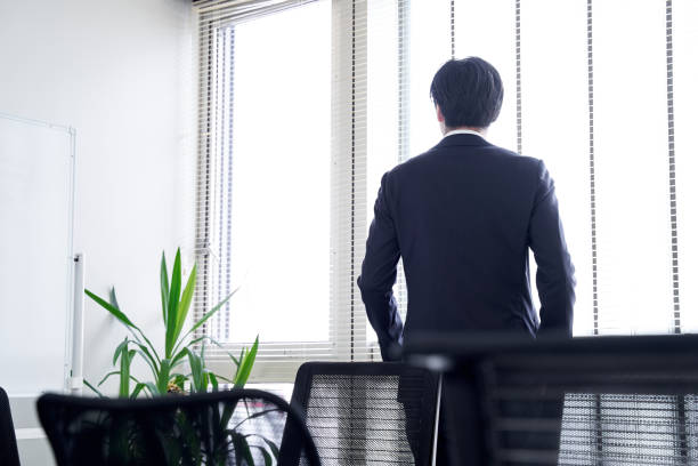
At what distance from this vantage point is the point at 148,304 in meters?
4.57

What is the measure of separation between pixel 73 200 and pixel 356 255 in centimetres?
130

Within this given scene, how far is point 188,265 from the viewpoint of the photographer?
15.8ft

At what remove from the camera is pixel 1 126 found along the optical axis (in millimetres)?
3670

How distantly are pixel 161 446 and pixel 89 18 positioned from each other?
3.77 meters

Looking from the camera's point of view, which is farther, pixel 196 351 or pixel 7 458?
pixel 196 351

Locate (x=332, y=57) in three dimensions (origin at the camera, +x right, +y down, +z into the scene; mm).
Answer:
(-82, -865, 4469)

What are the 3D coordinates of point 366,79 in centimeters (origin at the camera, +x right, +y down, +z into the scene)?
(8, -73, 432)

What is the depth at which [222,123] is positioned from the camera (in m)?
4.88

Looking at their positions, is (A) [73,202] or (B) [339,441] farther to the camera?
(A) [73,202]

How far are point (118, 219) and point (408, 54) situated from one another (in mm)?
1618

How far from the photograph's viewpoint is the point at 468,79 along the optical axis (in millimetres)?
2457

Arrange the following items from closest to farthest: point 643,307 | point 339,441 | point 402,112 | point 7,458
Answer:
point 339,441 → point 7,458 → point 643,307 → point 402,112

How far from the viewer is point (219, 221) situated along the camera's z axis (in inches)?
190

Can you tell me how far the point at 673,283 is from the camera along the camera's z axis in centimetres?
337

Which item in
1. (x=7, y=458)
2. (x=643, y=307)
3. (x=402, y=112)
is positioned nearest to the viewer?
(x=7, y=458)

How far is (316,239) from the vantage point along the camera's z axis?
4453 mm

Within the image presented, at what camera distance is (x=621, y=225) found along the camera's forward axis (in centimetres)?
350

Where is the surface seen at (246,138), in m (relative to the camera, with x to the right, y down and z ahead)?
(-0.54, -0.50, 4.80)

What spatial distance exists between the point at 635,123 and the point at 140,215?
7.97ft

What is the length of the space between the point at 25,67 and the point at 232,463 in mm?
3400

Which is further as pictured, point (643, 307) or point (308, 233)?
point (308, 233)

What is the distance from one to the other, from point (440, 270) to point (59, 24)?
2.72 meters
